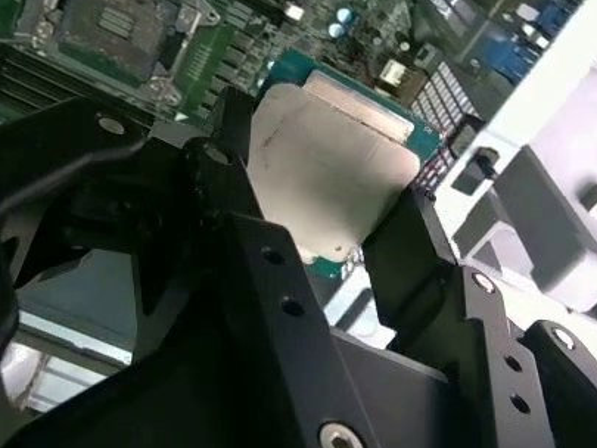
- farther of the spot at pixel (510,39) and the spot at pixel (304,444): spot at pixel (510,39)
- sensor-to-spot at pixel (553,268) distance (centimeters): 27.2
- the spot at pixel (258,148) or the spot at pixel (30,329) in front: spot at pixel (258,148)
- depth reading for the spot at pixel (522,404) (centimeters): 9.0
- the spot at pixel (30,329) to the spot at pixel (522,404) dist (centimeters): 45.5
